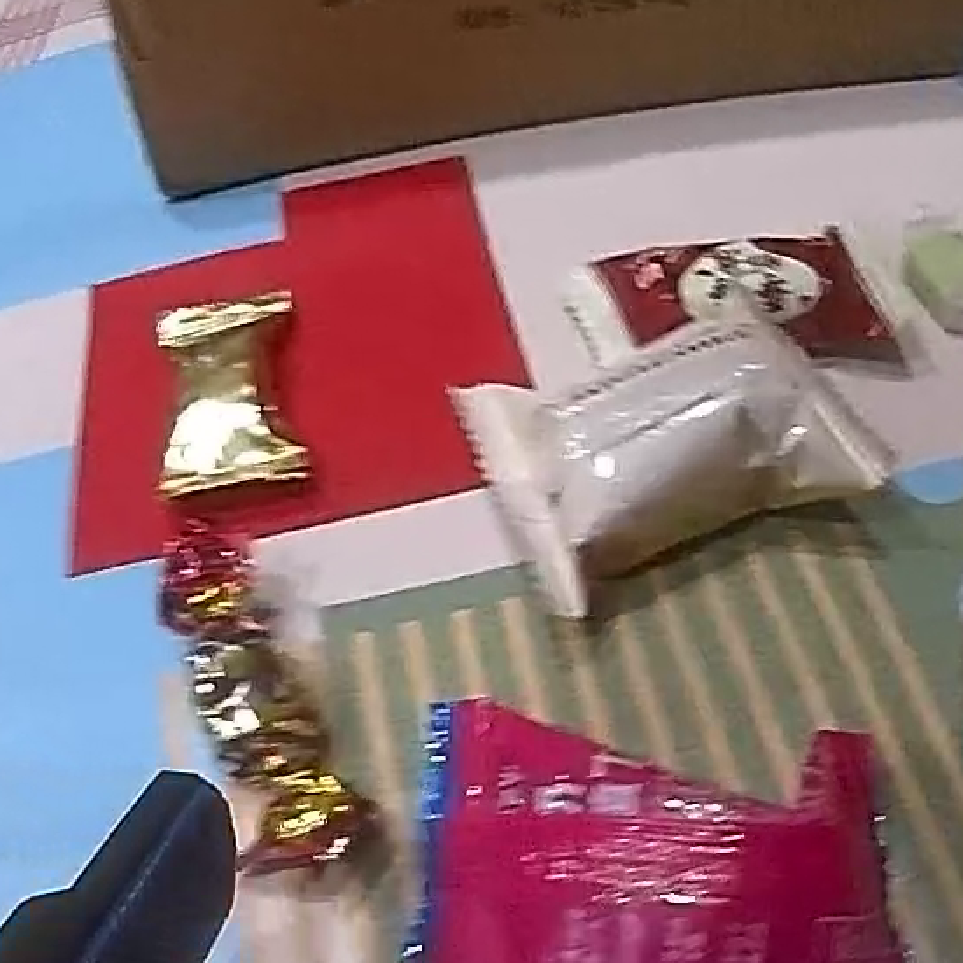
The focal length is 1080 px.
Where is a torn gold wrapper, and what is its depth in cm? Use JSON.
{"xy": [223, 345], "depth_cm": 20.9}
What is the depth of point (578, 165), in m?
0.259
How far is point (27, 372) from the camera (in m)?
0.217
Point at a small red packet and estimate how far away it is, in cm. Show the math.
Position in the image: (641, 298)
Endpoints: (568, 291), (878, 297)
Size in pixels = sqrt((878 - 568)**2 + (297 - 291)**2) = 310 px
Physical size ~ 6.4 cm
Distance = focal length * physical size / size in pixels = 1080 * 6.4 / 310 = 22.3 cm
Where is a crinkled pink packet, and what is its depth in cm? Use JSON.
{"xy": [611, 906], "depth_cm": 12.3}
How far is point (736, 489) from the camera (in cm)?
17.7
